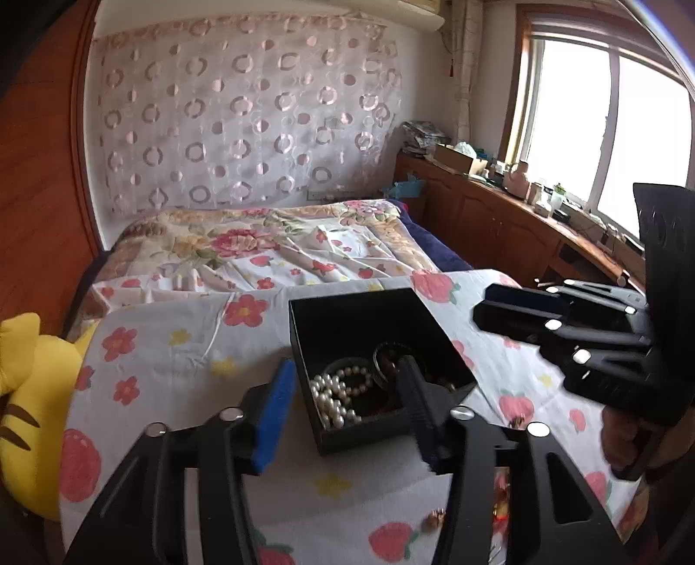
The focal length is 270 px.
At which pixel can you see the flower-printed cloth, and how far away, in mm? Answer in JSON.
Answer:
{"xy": [183, 348], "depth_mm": 242}

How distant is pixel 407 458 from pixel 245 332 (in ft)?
0.673

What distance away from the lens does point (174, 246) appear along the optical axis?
851mm

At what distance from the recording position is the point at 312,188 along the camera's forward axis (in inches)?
76.96

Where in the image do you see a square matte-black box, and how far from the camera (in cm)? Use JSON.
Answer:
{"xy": [348, 313], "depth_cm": 25.9}

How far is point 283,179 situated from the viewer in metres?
1.821

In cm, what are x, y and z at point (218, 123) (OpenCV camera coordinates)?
(-85.9, -115.5, 136.5)

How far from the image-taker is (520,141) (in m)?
1.418

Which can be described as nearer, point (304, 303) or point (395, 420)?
point (395, 420)

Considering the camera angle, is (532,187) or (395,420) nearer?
(395,420)

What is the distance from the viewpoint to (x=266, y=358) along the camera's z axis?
252 mm

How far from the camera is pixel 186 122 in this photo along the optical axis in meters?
1.257

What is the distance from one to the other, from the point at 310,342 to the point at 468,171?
1677 millimetres

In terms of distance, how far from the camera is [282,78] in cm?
132.1

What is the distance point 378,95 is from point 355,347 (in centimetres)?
207.2

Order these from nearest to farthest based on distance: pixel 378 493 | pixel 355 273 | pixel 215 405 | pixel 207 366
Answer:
pixel 378 493
pixel 215 405
pixel 207 366
pixel 355 273

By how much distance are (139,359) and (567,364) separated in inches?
13.76

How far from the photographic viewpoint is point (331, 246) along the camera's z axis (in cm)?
96.6

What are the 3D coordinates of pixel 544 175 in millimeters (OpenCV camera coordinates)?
(1385, -841, 1354)
